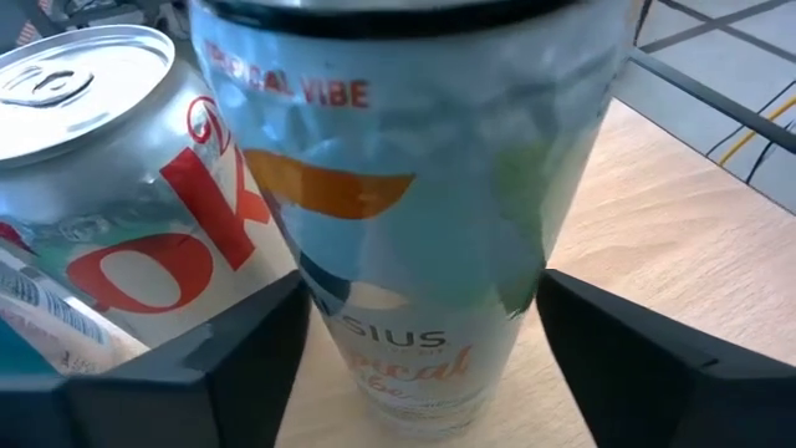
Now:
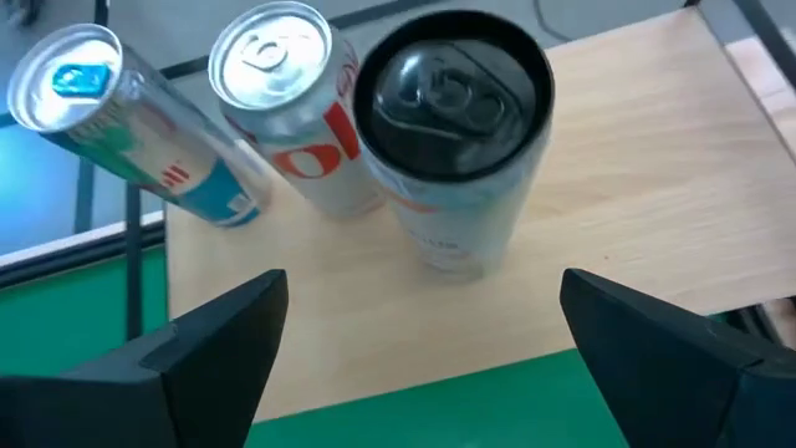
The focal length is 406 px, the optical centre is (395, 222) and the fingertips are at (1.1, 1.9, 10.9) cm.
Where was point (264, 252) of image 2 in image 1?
out of view
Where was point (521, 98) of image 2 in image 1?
out of view
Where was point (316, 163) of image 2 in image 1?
[164, 278]
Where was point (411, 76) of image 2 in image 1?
out of view
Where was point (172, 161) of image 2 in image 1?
out of view
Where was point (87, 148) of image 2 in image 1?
out of view
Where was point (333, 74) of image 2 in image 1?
[180, 104]
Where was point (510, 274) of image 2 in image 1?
[511, 421]
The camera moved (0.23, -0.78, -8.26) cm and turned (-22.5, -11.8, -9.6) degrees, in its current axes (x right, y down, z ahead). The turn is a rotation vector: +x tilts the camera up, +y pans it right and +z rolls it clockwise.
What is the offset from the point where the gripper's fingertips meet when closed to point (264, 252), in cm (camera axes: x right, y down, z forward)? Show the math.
Same point in image 1: out of view, so can't triangulate
Depth ≈ 27.7 cm
Right of the camera = (x − centre x) × depth ÷ focal length = (264 − 395) × 27.7 ÷ 406 = -8.9 cm
Down from the camera = (y − centre y) × depth ÷ focal length = (252 − 222) × 27.7 ÷ 406 = 2.0 cm
Offset = (right, down, depth) − fingertips = (-8.9, 2.0, 27.7) − (1.1, 1.9, 10.9) = (-10.0, 0.1, 16.8) cm
If I closed now, would that point be between the fingertips? no
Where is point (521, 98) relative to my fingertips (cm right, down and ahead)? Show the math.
Same point in image 1: out of view, so can't triangulate
Depth ≈ 11.3 cm
Right of the camera = (x − centre x) × depth ÷ focal length = (521 − 395) × 11.3 ÷ 406 = 3.5 cm
Down from the camera = (y − centre y) × depth ÷ focal length = (98 − 222) × 11.3 ÷ 406 = -3.5 cm
Offset = (right, down, depth) − fingertips = (3.5, -3.5, 11.3) − (1.1, 1.9, 10.9) = (2.4, -5.4, 0.4) cm
If I closed now, would that point be between the fingertips? no
